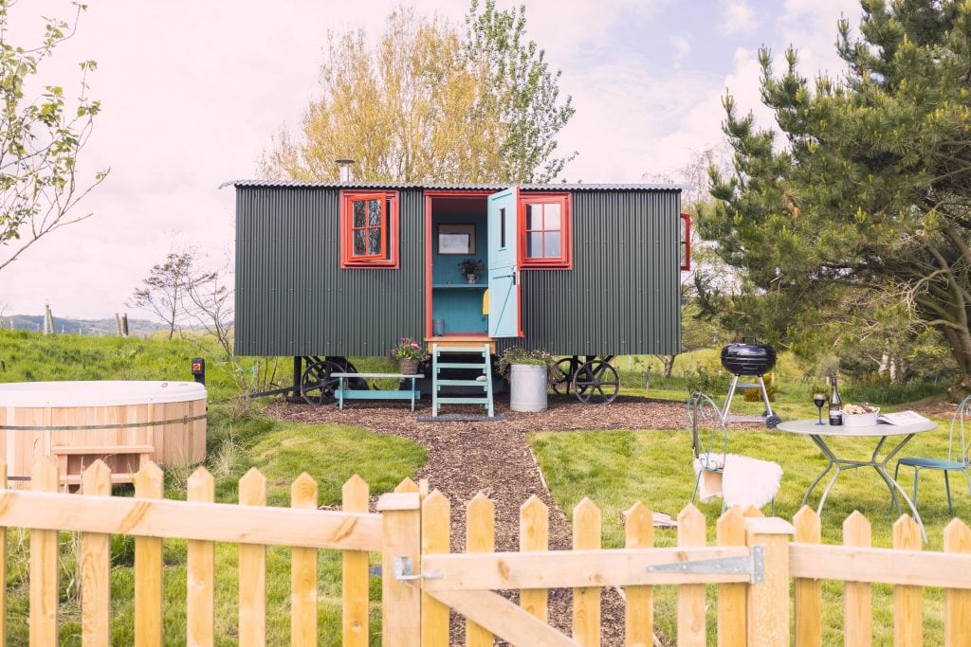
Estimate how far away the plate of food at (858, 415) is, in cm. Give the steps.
Endpoints: (842, 415), (878, 416)
True size ≈ 23.6 cm
Size in pixels = √((878 - 842)² + (416 - 415)²) = 36 px
Focal length ≈ 780 px
Distance = focal length × true size / size in pixels = 780 × 23.6 / 36 = 511.3 cm
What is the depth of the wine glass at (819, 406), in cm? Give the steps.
Endpoints: (819, 392), (819, 424)
True size ≈ 22.0 cm
Size in pixels = 424 - 392 = 32 px
Distance = focal length × true size / size in pixels = 780 × 22.0 / 32 = 536.2 cm
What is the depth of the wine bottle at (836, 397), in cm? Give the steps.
Endpoints: (834, 375), (836, 426)
True size ≈ 34.0 cm
Size in pixels = √((836 - 834)² + (426 - 375)²) = 51 px
Distance = focal length × true size / size in pixels = 780 × 34.0 / 51 = 520.0 cm
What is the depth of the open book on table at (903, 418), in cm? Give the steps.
Endpoints: (878, 422), (925, 417)
True size ≈ 32.4 cm
Size in pixels = √((925 - 878)² + (422 - 417)²) = 47 px
Distance = focal length × true size / size in pixels = 780 × 32.4 / 47 = 537.7 cm
